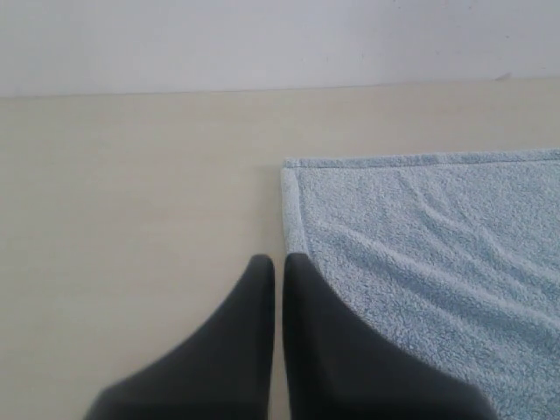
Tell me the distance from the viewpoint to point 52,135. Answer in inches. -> 22.2 in
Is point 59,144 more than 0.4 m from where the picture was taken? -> yes
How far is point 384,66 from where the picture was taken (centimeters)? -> 64.9 cm
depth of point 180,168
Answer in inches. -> 19.4 in
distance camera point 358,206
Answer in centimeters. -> 42.9 cm
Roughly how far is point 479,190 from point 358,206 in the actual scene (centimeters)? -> 12.8 cm
